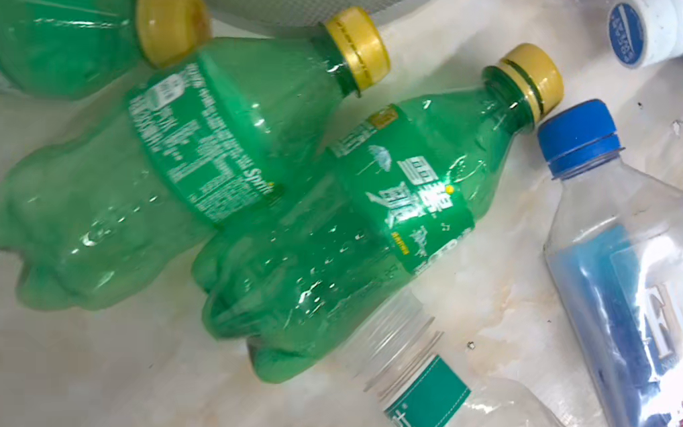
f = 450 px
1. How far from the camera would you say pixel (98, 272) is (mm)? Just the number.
181
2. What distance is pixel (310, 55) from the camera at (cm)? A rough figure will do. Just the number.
18
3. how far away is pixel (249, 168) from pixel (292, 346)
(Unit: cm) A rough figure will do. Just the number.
6
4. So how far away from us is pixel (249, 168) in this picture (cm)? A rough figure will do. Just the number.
17
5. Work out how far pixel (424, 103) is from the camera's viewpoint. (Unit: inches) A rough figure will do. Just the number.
7
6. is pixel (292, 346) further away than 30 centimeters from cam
no
